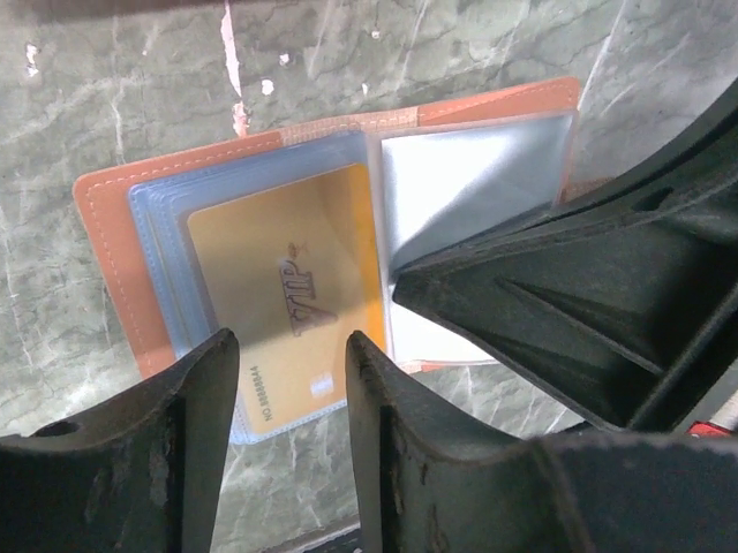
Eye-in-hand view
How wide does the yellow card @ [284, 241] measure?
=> 5.5 centimeters
